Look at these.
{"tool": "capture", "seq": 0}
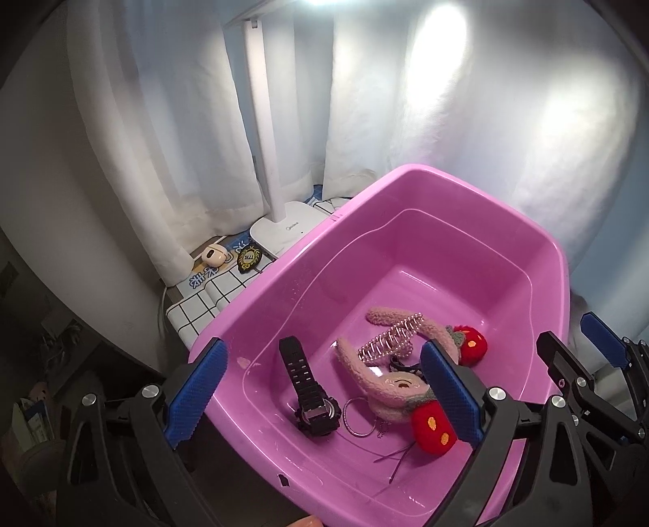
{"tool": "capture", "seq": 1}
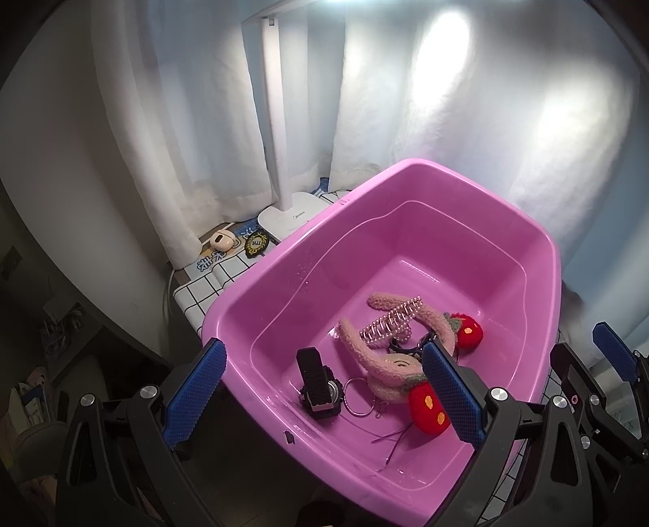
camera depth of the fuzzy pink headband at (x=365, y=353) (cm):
26.8
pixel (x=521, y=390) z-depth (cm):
13.7
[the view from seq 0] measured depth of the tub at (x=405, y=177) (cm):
27.9
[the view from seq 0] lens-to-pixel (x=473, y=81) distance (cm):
19.3
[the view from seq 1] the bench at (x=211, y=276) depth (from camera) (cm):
40.4
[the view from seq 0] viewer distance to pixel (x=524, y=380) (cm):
15.5
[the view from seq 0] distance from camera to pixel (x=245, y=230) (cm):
46.8
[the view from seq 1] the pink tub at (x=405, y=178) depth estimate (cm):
30.1
